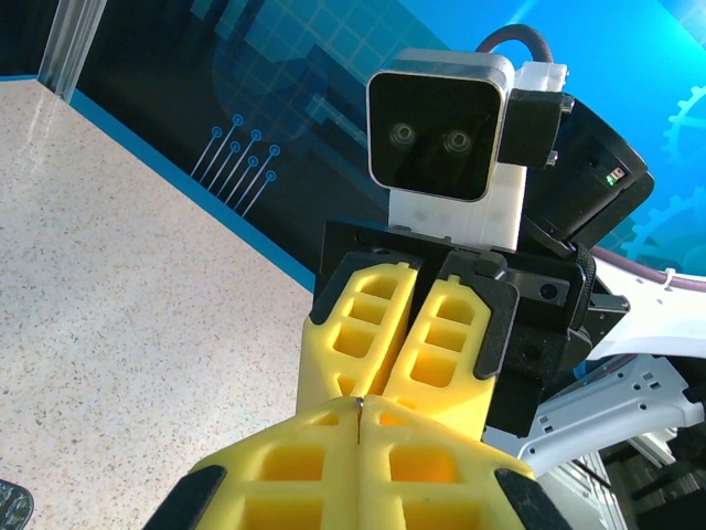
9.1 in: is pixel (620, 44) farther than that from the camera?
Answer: yep
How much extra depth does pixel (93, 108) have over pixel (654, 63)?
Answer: roughly 6.1 in
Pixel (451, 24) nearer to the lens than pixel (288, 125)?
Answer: yep
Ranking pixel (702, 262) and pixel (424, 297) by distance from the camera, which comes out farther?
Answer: pixel (702, 262)
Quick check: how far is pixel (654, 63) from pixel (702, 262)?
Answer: roughly 12.1 in
